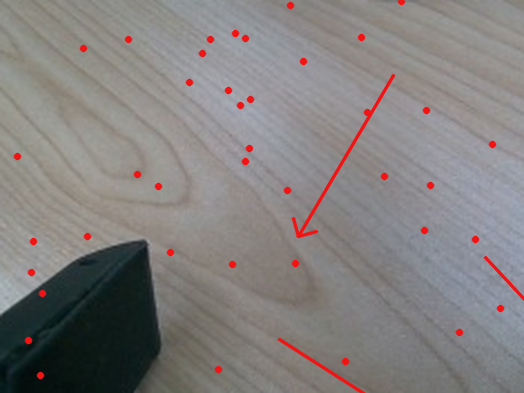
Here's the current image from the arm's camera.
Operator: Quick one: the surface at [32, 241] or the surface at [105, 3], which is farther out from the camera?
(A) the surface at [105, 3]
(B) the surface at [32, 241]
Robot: (A)
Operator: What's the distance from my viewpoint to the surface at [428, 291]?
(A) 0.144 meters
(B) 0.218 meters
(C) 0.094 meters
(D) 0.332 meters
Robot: (C)
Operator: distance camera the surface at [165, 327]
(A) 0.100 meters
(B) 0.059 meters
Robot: (A)
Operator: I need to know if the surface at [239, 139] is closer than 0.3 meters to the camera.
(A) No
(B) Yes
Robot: (B)
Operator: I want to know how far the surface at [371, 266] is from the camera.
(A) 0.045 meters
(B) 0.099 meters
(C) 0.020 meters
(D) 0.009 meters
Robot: (B)
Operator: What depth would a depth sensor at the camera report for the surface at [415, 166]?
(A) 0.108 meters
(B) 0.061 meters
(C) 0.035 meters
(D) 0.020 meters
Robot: (A)
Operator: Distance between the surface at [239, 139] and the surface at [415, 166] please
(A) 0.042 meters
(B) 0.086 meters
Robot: (A)
